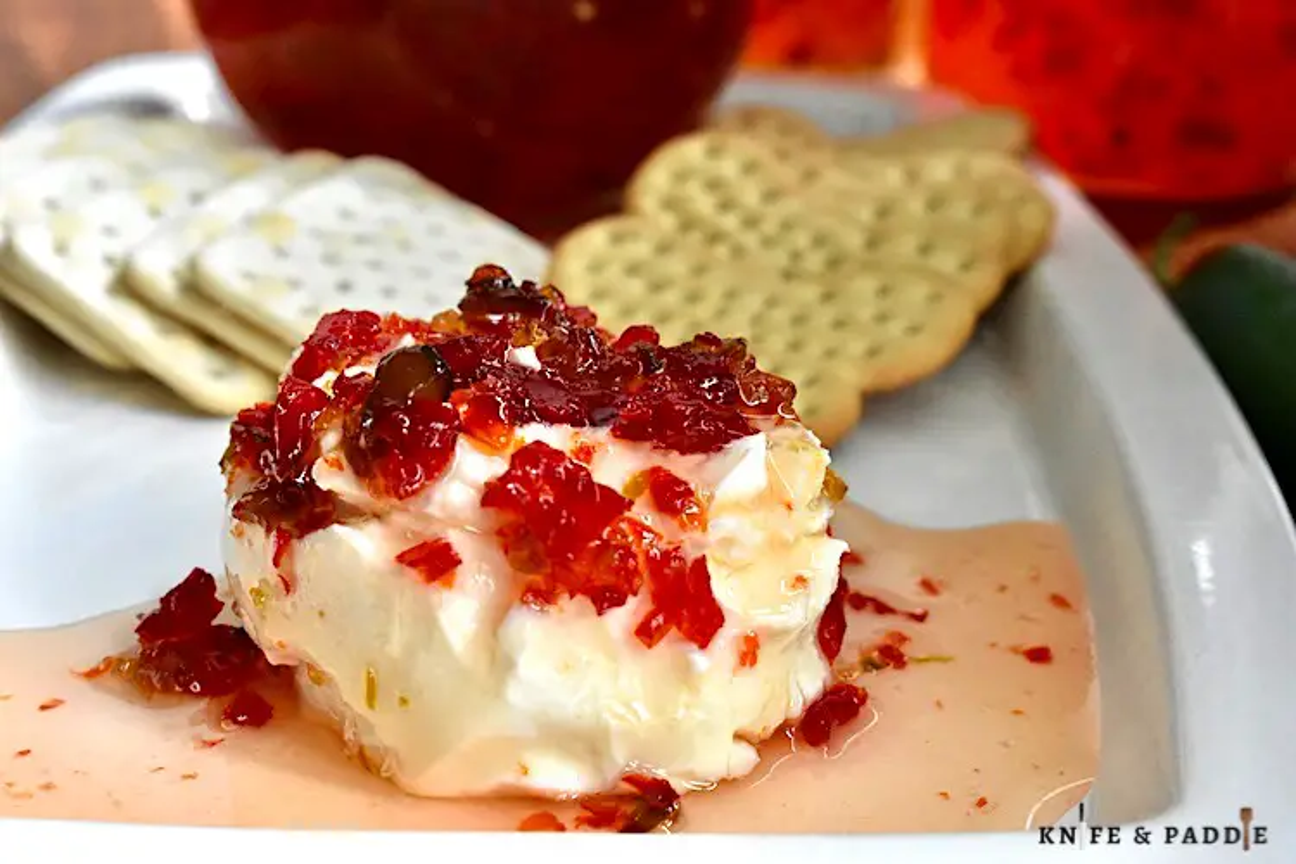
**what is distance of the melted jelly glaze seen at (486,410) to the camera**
I'd estimate 23.9 cm.

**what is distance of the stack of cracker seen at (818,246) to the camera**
I'd estimate 34.2 cm.

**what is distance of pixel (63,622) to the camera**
I'd estimate 26.1 cm.

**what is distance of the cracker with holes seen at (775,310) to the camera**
I'd estimate 32.4 cm.

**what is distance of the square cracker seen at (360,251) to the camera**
I'd estimate 32.6 cm.

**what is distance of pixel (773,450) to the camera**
I'd estimate 24.4 cm.

